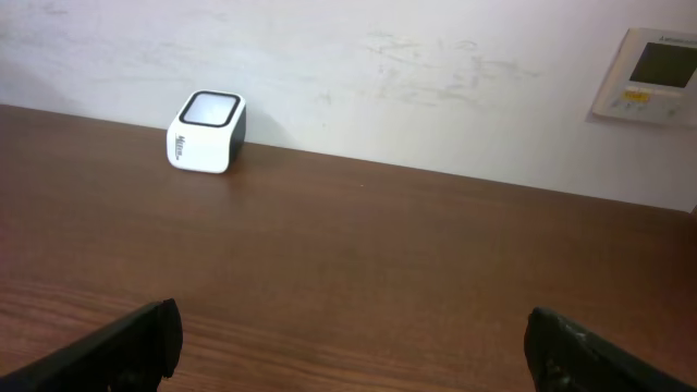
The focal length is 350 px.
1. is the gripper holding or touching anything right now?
no, the gripper is open and isn't holding or touching anything.
2. In the actual world, the point at column 595, row 352 is how far from the small control panel at column 653, row 70? In millimeters, please. Answer in JSON.
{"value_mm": 626}
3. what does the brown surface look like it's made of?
wood or wood-look laminate
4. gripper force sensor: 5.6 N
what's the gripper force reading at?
5.6 N
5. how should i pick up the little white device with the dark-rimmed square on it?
grip it gently by its sides and avoid pressing or scratching the square face.
